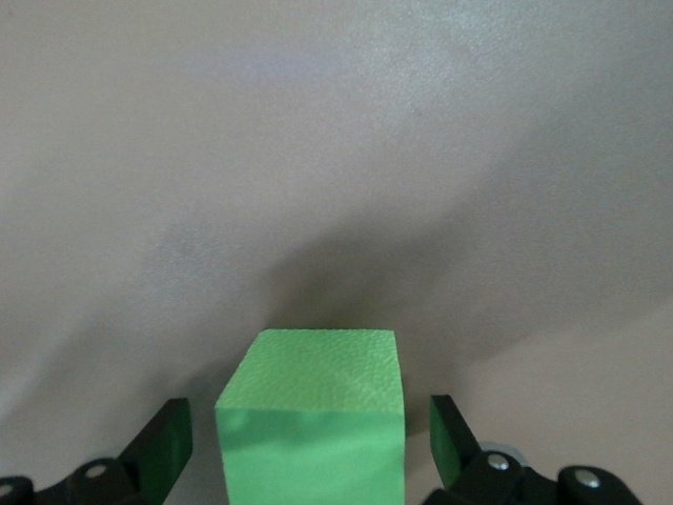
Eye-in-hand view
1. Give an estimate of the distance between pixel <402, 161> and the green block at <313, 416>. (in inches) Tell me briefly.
Somewhere around 3.9 inches.
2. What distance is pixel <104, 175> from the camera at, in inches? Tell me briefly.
6.7 inches, roughly.
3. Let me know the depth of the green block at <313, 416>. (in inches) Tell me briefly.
Its depth is about 4.9 inches.
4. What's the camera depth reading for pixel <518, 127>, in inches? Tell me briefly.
6.2 inches.
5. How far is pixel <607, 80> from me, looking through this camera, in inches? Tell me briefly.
Roughly 5.9 inches.
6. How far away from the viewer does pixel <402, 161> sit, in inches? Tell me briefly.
Its depth is about 6.4 inches.
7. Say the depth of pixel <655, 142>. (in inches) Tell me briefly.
6.1 inches, roughly.
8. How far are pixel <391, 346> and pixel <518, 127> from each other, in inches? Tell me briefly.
Around 3.9 inches.
